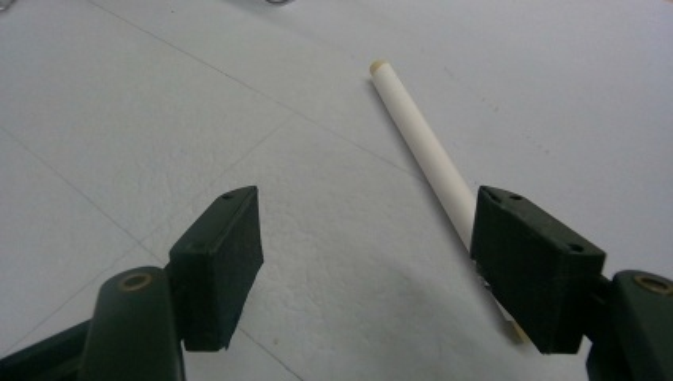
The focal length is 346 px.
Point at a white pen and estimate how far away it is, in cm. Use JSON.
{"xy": [421, 149], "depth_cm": 15.6}
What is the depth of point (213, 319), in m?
0.07
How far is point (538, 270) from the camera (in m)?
0.07
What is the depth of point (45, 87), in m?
0.17
